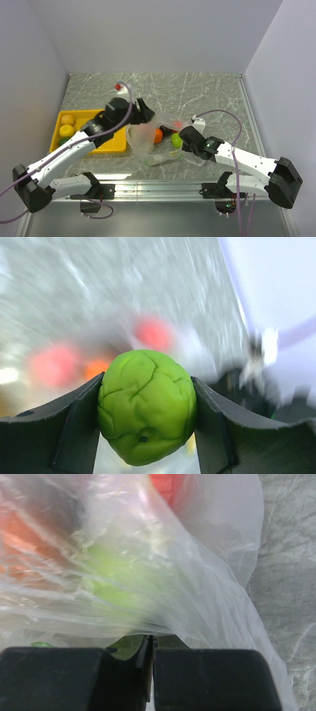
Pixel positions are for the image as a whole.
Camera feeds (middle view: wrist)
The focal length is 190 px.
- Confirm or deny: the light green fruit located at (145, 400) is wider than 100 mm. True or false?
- False
